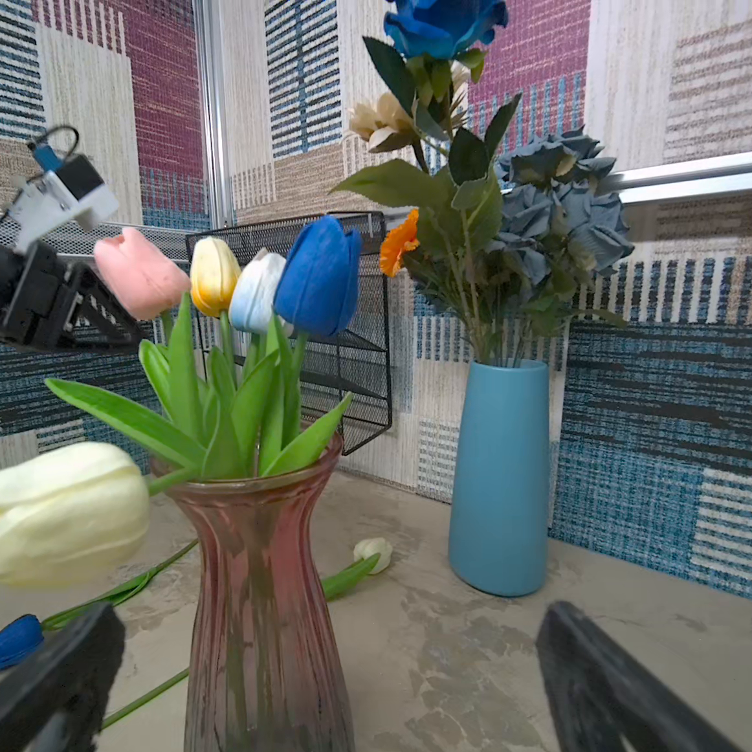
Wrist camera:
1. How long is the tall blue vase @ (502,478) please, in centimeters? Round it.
Roughly 21 cm.
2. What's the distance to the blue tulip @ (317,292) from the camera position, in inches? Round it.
Roughly 7 in from the viewpoint.
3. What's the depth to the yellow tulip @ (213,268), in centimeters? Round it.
The depth is 26 cm.
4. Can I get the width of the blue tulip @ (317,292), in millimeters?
Somewhere near 32 mm.
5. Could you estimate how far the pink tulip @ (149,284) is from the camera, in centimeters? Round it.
Maybe 22 cm.
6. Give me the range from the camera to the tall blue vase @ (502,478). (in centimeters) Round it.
It's 42 cm away.
